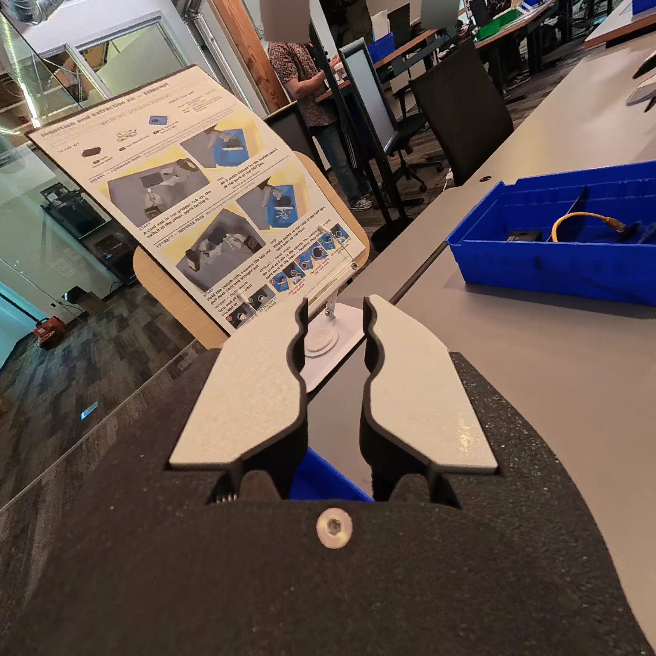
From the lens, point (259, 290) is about forty-seven centimetres away.
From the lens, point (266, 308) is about forty-seven centimetres away.
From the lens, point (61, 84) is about three hundred fourteen centimetres away.
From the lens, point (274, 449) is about seven centimetres away.
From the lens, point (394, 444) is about seven centimetres away.
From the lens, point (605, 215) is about forty-nine centimetres away.
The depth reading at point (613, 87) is ninety-six centimetres.
